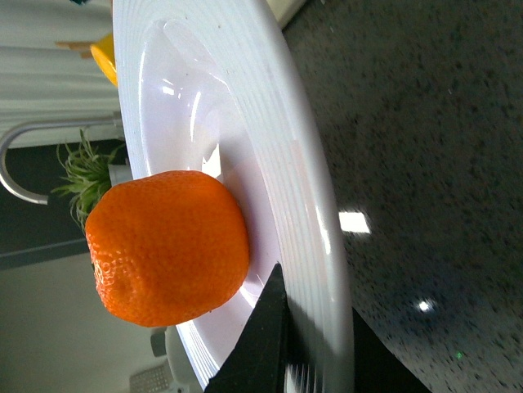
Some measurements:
Q: To drag the plate near x=215, y=104 across to the orange near x=166, y=233, does it go up or down in the image?
A: Down
Q: Does the width of the orange near x=166, y=233 exceed 5 centimetres? (Y/N)
A: Y
